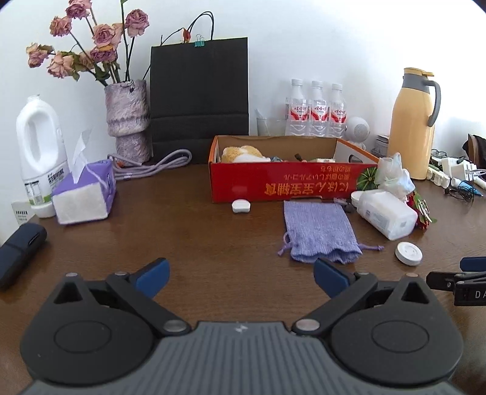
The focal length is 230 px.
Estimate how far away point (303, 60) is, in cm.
56.0
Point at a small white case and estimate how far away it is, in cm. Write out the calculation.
Pixel: (241, 206)
Edges: (231, 206), (250, 206)
Apparent size = 250 - 231 = 19 px
Real size ≈ 2.9 cm
Distance = focal length * real size / apparent size = 230 * 2.9 / 19 = 35.1 cm
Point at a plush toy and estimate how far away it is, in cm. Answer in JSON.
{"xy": [241, 153], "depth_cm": 45.5}
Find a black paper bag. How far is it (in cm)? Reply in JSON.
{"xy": [199, 100], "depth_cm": 51.3}
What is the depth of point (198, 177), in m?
0.486
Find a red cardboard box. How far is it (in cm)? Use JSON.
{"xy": [273, 182], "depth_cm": 36.4}
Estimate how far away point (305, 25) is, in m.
0.505
